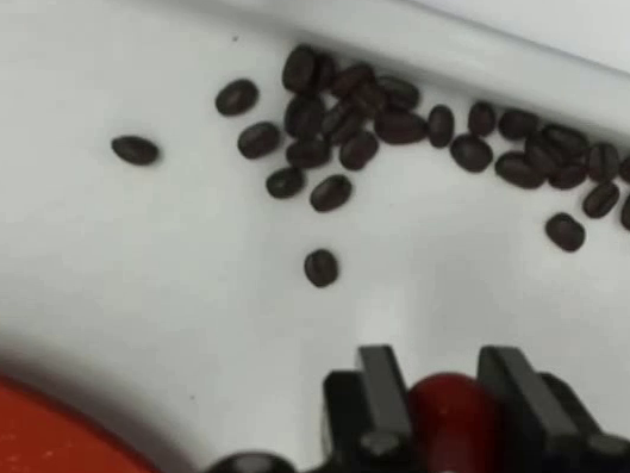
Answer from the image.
Find the tray and give the pixel.
(525, 72)
Give me the depth of pixel (606, 112). Answer in millimeters. A rough figure will do. Reply in plain English.
207 mm, roughly.
Could you work out the distance between pixel (249, 32) and pixel (525, 180)? Answer in millimeters. A rough figure will do. Reply in plain English.
Around 78 mm.
